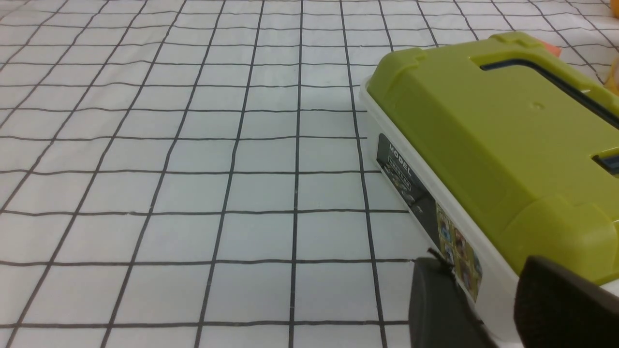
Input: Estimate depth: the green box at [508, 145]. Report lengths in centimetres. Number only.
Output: 22.4
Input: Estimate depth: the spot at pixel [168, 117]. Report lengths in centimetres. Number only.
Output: 41.2
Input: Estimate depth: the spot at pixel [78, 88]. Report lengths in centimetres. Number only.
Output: 44.3
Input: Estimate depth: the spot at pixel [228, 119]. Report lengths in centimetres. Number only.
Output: 41.2
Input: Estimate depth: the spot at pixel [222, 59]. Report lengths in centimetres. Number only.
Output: 49.1
